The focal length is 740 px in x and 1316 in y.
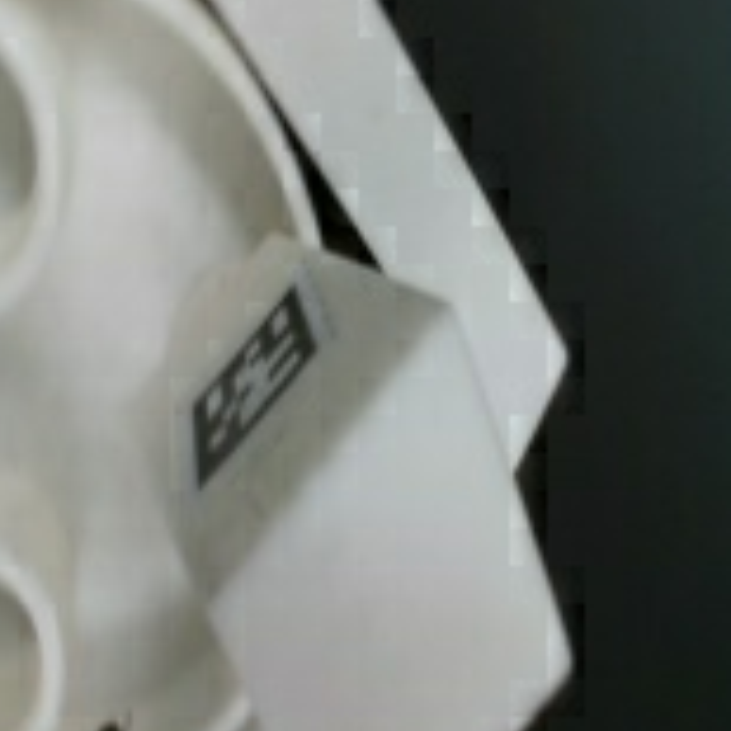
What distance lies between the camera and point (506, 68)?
17.7 cm

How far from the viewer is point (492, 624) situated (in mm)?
93

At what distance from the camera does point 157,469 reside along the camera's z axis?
11.5 cm

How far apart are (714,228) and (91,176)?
0.511ft

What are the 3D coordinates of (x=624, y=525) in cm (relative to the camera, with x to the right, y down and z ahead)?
(7.4, 2.6, 20.8)

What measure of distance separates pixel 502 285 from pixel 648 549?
87 mm

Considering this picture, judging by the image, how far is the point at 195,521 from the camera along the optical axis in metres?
0.098

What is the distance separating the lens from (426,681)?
0.302 ft

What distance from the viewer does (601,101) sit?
0.184 meters

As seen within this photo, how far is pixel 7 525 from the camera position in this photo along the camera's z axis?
14.7 cm

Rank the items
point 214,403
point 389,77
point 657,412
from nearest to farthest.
point 214,403
point 389,77
point 657,412

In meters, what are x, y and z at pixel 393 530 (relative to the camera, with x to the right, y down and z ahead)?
(0.003, 0.011, 0.088)

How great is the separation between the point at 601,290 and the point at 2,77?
0.458 feet

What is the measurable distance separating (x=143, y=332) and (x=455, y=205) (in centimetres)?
6.7

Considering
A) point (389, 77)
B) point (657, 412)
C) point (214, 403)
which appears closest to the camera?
point (214, 403)

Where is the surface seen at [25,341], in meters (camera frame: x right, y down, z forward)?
(-0.068, -0.003, 0.154)

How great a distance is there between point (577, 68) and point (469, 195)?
50mm

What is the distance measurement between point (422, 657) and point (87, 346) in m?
0.095

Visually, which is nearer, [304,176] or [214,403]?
[214,403]

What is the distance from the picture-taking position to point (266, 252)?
140 mm

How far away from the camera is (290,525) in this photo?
0.085m

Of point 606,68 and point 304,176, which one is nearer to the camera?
point 304,176

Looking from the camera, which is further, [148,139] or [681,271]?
[681,271]
